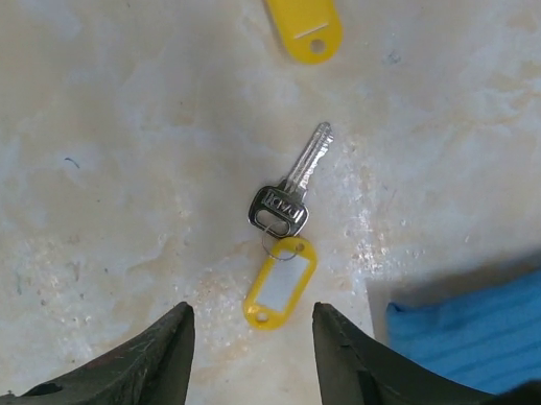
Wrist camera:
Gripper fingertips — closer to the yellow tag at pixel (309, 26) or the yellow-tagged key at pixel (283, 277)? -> the yellow-tagged key
